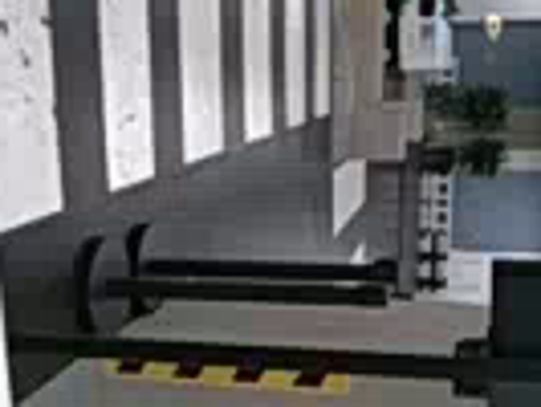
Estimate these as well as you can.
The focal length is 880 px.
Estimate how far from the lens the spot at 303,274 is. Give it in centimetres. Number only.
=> 275.8
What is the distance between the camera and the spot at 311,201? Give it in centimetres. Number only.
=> 615.0
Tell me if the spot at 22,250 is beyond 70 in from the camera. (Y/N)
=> Y
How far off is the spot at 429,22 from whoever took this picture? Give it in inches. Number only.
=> 378.5
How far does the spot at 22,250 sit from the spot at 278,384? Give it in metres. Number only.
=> 0.857
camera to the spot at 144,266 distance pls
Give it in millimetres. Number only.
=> 3033
